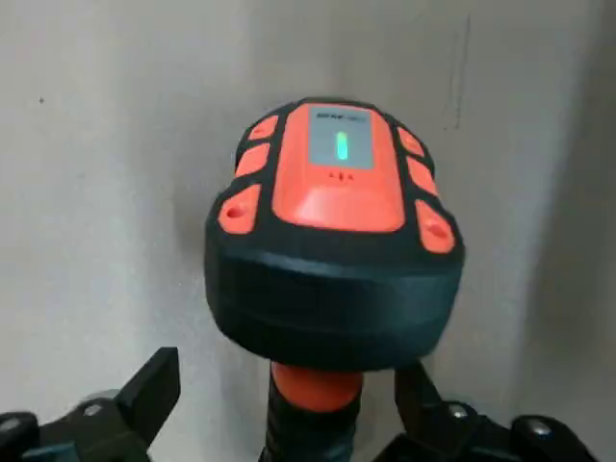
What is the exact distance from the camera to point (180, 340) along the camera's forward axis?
0.615ft

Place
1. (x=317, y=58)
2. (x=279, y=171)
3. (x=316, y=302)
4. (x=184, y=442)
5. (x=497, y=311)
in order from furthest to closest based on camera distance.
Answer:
(x=184, y=442) → (x=497, y=311) → (x=317, y=58) → (x=279, y=171) → (x=316, y=302)

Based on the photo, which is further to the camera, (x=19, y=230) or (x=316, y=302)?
(x=19, y=230)

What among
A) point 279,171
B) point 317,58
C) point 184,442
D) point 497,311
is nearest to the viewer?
point 279,171

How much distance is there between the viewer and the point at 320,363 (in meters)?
0.089

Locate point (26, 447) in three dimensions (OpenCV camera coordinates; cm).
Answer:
(-6.6, 4.9, 8.6)

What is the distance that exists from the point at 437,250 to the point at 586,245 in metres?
0.130

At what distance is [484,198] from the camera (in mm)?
169

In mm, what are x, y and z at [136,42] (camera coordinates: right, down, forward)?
(-72, -80, 154)

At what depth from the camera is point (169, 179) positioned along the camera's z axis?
168mm

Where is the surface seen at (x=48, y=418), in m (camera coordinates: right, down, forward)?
(-0.140, 0.098, 0.199)

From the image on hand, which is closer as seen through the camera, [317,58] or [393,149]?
[393,149]

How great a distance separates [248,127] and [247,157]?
0.042 metres

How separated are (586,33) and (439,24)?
0.198 ft

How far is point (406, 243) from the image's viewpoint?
91mm

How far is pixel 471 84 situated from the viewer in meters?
0.157

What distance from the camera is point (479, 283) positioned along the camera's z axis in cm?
17.9

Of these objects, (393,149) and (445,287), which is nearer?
(445,287)

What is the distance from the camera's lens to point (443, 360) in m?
0.189

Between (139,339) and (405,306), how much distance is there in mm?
153

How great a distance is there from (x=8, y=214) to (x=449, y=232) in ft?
0.628

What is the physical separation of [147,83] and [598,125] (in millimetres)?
195

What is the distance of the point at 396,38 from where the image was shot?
153 millimetres
